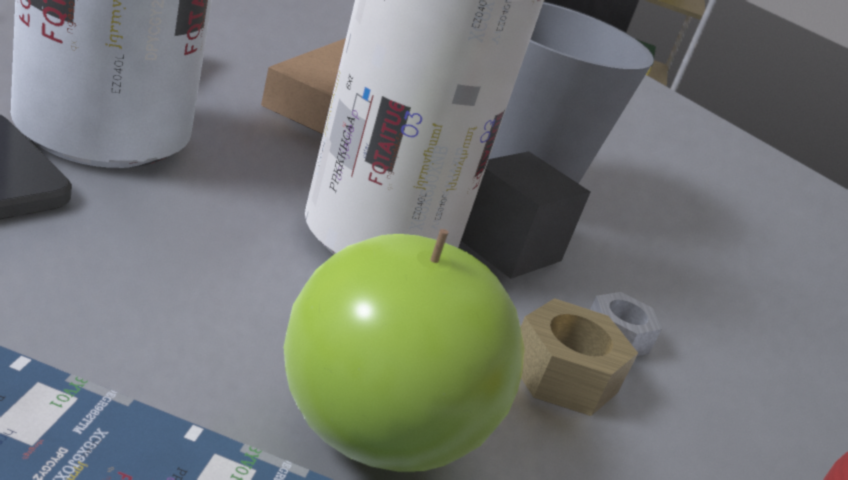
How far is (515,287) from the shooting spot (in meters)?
0.387

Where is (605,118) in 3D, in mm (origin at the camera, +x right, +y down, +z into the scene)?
(87, -58, 425)

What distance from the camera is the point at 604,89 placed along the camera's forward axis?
0.409 meters

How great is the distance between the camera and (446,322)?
0.241 meters

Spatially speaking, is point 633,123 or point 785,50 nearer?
point 633,123

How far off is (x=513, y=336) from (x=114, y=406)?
0.114 meters

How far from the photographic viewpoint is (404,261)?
9.93 inches

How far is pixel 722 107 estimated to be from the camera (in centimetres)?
290.0

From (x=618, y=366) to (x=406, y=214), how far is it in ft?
0.322

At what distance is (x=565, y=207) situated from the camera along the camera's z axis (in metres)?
0.390

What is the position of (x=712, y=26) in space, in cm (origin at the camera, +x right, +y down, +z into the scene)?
(127.0, -94.0, 391.1)

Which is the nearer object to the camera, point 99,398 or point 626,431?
point 99,398

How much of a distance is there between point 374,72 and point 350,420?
0.448 feet

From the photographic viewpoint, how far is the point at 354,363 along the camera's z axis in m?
0.238

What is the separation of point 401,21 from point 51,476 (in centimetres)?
18.3

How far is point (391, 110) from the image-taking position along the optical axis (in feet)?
1.066

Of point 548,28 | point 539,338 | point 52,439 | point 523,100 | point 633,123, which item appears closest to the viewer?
point 52,439
